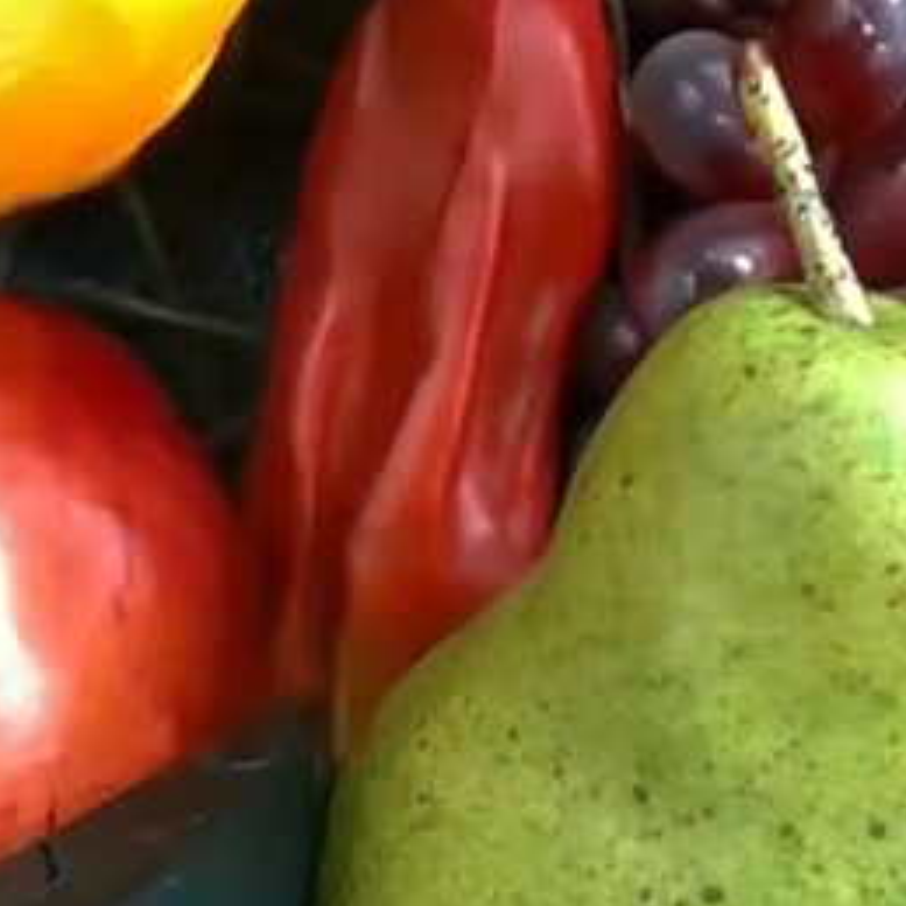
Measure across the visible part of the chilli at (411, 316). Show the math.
Real size ≈ 3.3 cm
Edges: (280, 290), (575, 349)
Size in the image = √((575 − 280)² + (349 − 290)²) = 301 px
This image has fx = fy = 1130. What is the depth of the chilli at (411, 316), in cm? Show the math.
Depth = focal length × real size ÷ size in the image = 1130 × 3.3 ÷ 301 = 12.4 cm
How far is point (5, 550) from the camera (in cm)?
9.0
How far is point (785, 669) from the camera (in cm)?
8.4
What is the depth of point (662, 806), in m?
0.085
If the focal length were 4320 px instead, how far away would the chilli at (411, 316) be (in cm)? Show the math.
Depth = focal length × real size ÷ size in the image = 4320 × 3.3 ÷ 301 = 47.4 cm
